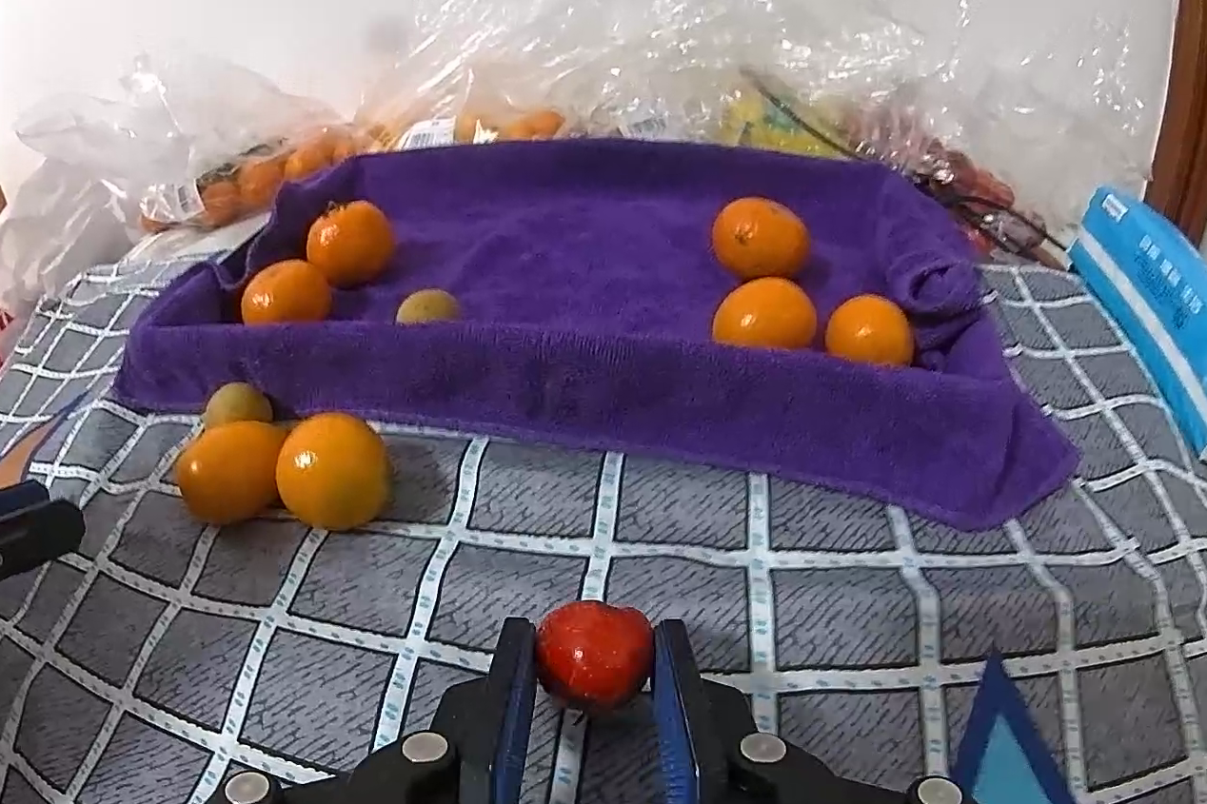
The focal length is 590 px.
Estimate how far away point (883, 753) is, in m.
0.11
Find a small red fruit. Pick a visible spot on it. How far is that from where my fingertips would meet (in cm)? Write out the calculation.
Where the fingertips would meet: at (598, 649), depth ≈ 12.9 cm
Small red fruit: at (592, 666), depth ≈ 10.6 cm
Ahead = object depth - fingertip depth = 10.6 - 12.9 = -2.3 cm
Right of the fingertips ≈ -0.1 cm
Down from the fingertips ≈ -0.3 cm
Distance = √(ahead² + right² + down²) = √((-2.3)² + (-0.1)² + (-0.3)²) = 2.3 cm
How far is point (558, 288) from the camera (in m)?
0.24
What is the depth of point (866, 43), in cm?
23.6
